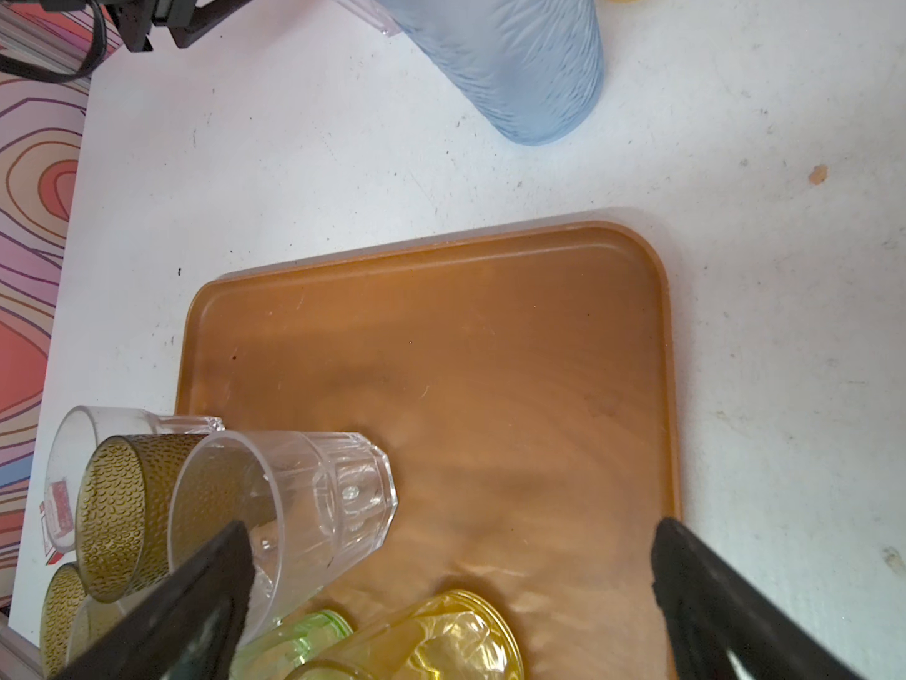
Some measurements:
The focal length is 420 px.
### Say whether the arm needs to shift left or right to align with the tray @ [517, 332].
right

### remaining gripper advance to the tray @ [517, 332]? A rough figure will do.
around 0.13 m

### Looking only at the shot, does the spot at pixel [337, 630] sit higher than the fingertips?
no

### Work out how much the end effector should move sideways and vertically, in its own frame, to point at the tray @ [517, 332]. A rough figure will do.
0.04 m right, then 0.03 m down

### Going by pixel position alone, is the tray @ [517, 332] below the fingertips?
no

